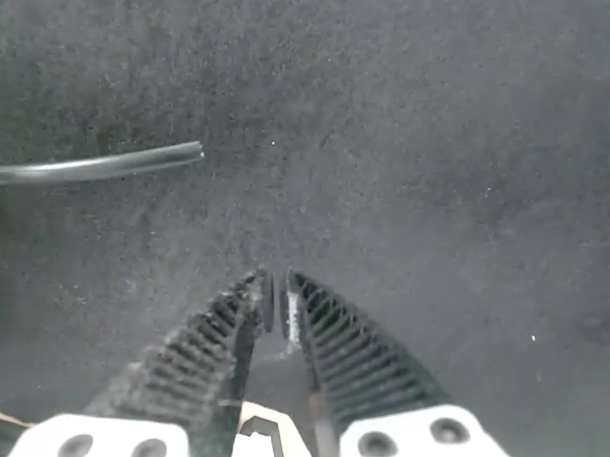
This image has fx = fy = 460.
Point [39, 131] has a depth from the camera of 18.2 cm.
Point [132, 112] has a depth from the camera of 18.0 cm.
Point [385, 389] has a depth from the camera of 8.7 cm.
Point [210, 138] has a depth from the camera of 18.4 cm.
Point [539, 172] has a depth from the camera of 19.3 cm.
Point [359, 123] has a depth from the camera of 18.4 cm.
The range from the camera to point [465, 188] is 19.5 cm.
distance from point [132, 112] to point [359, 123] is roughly 9.0 cm
